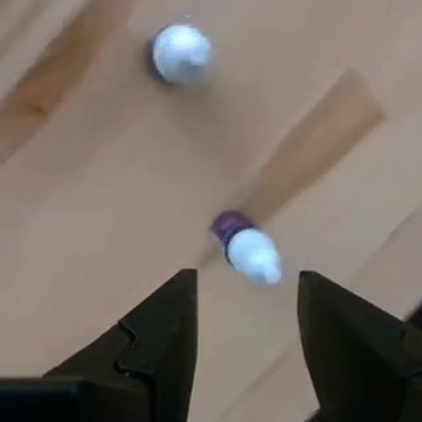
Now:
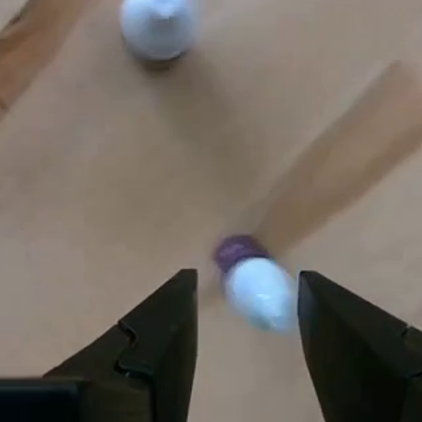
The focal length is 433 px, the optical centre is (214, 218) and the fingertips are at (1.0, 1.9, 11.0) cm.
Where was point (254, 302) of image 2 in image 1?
[249, 263]
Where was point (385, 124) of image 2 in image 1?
[340, 119]
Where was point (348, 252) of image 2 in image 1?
[313, 219]
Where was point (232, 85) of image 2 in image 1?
[226, 95]
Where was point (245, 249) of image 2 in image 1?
[238, 222]
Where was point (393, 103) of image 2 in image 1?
[346, 102]
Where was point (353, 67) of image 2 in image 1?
[316, 75]
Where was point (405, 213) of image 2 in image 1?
[355, 187]
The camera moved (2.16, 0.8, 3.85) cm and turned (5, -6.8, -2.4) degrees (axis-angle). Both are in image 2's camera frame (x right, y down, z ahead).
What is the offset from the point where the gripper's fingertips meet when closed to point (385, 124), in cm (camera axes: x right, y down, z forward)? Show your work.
Match in image 1: (340, 119)
Lens distortion: small
With the camera's turn undone = (340, 119) rotated by (-5, 6.8, 2.4) degrees = (399, 161)
Parallax in y = 161 - 124 = 37 px
Pixels from centre = 161 - 218 = -57 px
Depth = (focal length × move down - pixels from centre × move ahead) / parallax = (433 × 0.8 - (-57) × 3.85) / 37 = (346.4 - (-219.45)) / 37 = 565.85 / 37 = 15.3 cm
Right of the camera = (x - centre x) × depth / focal length = (385 - 214) × 15.3 / 433 = 6.0 cm
Down from the camera = (y - centre y) × depth / focal length = (124 - 218) × 15.3 / 433 = -3.3 cm
From the fingertips = (right, down, depth) - fingertips = (6.0, -3.3, 15.3) - (1.0, 1.9, 11.0) = (5.0, -5.2, 4.3) cm
Would closing now pinch that exact spot? no
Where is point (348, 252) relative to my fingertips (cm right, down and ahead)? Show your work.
Match in image 1: (313, 219)
Lens distortion: small
With the camera's turn undone = (313, 219) rotated by (-5, 6.8, 2.4) degrees = (369, 263)
Parallax in x = 369 - 348 = 21 px
Pixels from centre = 369 - 214 = 155 px
Depth = (focal length × move right - pixels from centre × move ahead) / parallax = (433 × 2.16 - 155 × 3.85) / 21 = (935.28 - 596.75) / 21 = 338.53 / 21 = 16.1 cm
Right of the camera = (x - centre x) × depth / focal length = (348 - 214) × 16.1 / 433 = 5.0 cm
Down from the camera = (y - centre y) × depth / focal length = (252 - 218) × 16.1 / 433 = 1.3 cm
From the fingertips = (right, down, depth) - fingertips = (5.0, 1.3, 16.1) - (1.0, 1.9, 11.0) = (4.0, -0.6, 5.1) cm
Would closing now pinch that exact spot? no
